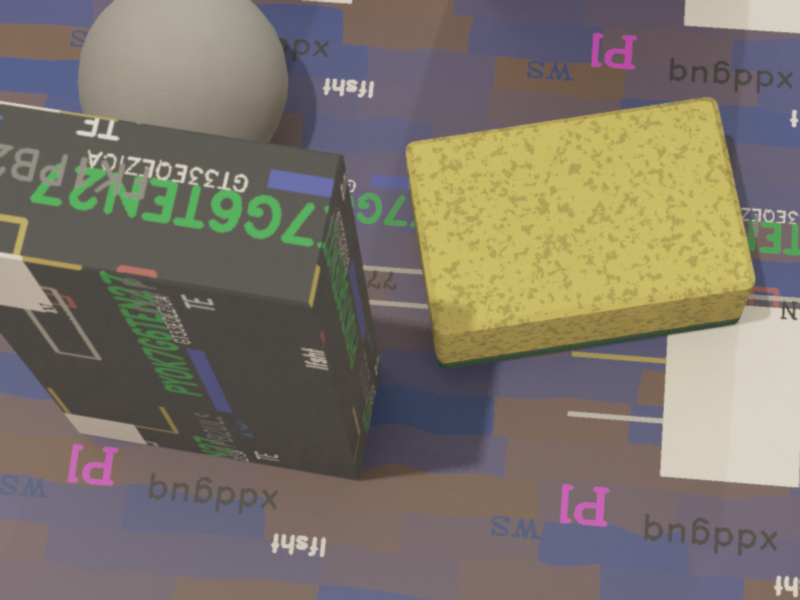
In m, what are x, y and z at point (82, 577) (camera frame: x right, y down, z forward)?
(-0.099, 0.087, 0.613)

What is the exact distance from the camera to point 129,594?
0.61 m

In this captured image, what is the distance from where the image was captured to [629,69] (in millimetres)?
659

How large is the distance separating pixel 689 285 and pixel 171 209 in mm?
196

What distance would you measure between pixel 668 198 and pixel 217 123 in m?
0.14

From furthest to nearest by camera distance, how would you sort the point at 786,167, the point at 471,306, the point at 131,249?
the point at 786,167
the point at 471,306
the point at 131,249

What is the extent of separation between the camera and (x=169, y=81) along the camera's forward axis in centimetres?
59.5

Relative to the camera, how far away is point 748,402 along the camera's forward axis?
622mm

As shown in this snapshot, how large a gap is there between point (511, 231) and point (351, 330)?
87 mm

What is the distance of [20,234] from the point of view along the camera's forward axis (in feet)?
1.50

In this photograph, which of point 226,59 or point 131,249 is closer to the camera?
point 131,249

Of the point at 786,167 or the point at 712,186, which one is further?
the point at 786,167

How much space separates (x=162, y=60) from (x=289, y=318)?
0.528 feet

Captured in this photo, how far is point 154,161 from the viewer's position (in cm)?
46.1

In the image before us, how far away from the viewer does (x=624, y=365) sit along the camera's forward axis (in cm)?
62.8

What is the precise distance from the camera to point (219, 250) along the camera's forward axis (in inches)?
17.85

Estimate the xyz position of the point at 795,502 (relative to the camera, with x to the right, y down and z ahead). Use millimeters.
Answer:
(123, 63, 612)

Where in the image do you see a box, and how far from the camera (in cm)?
[187, 288], 45.3 cm
